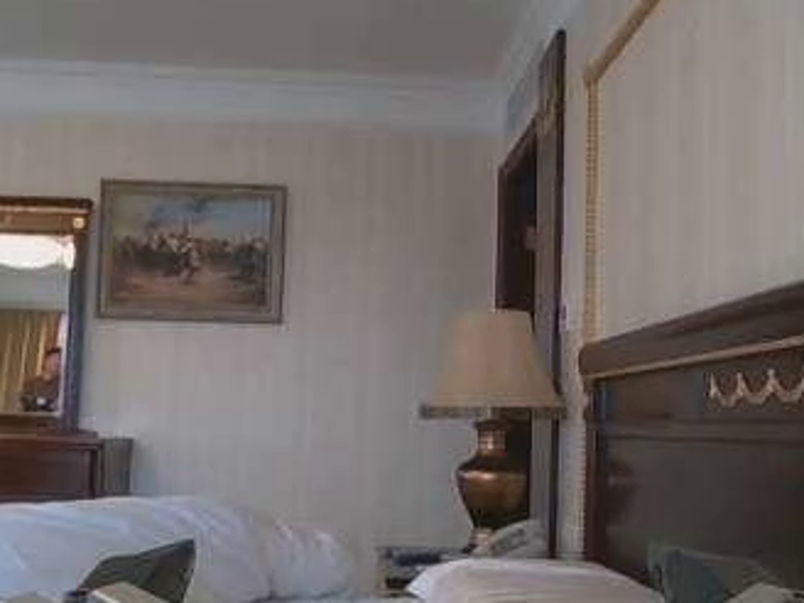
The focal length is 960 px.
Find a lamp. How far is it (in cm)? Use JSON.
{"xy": [491, 381], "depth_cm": 261.8}
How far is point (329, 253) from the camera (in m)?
3.953
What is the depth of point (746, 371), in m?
1.429
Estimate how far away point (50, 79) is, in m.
3.962
